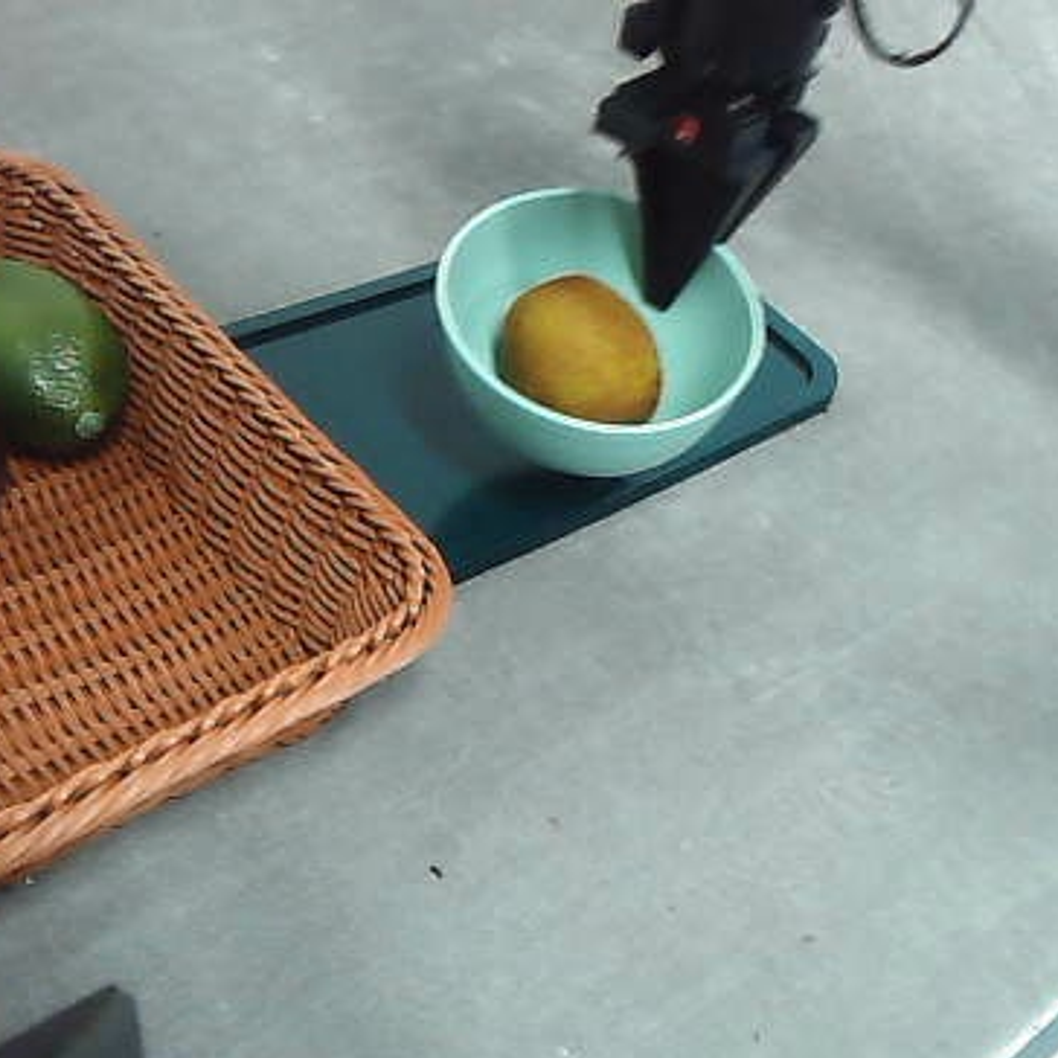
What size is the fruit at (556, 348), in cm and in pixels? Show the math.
Actual span ≈ 6.2 cm
Edge pixels: (501, 348), (658, 348)
Apparent span = 658 − 501 = 157 px
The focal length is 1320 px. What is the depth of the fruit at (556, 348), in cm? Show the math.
Distance = focal length × actual span / apparent span = 1320 × 6.2 / 157 = 52.1 cm
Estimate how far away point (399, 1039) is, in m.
0.383
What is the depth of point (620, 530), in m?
0.532
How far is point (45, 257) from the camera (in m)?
0.510
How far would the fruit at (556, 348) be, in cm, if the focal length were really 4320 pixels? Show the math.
Distance = focal length × actual span / apparent span = 4320 × 6.2 / 157 = 170.6 cm
